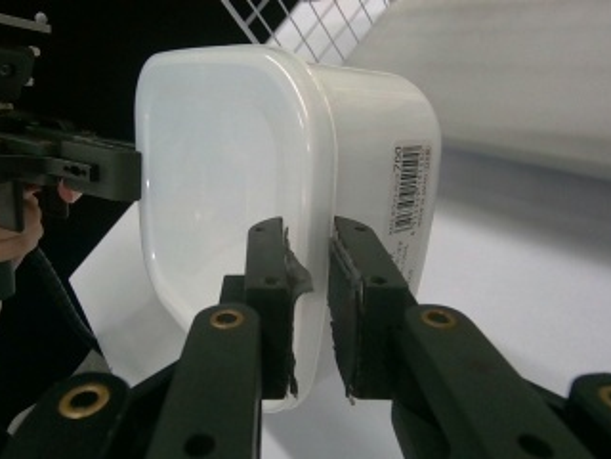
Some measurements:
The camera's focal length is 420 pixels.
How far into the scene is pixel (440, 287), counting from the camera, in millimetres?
About 256 millimeters.
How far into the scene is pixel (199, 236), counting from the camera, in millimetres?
About 165 millimeters.
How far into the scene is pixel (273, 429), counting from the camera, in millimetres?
About 261 millimeters.
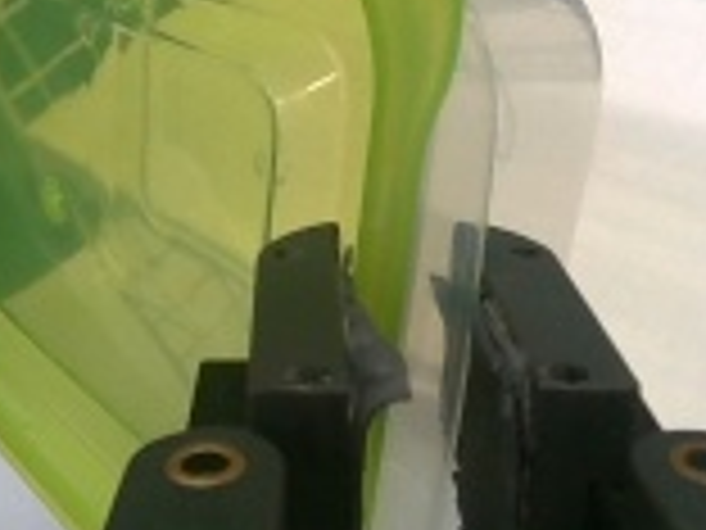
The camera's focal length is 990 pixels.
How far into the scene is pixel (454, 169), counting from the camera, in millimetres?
About 83 millimeters.
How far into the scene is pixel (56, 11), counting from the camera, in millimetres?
About 171 millimeters.
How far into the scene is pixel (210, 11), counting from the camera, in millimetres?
About 144 millimeters.
